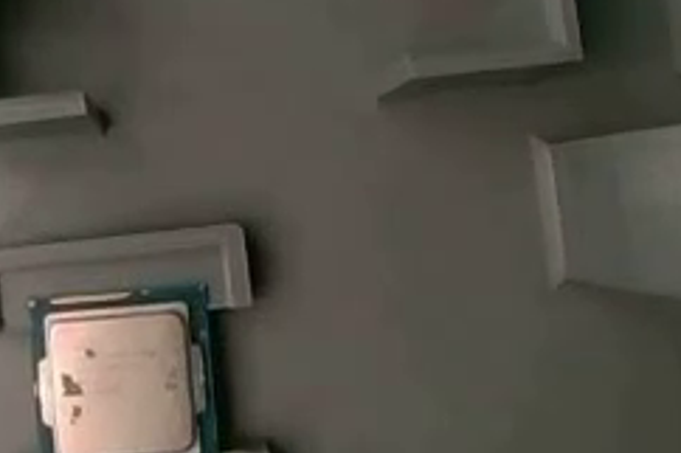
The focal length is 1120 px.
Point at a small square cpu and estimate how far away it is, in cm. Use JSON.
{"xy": [125, 395], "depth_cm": 22.9}
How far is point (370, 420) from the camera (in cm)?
24.3
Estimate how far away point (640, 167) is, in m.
0.191
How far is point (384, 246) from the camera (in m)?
0.244
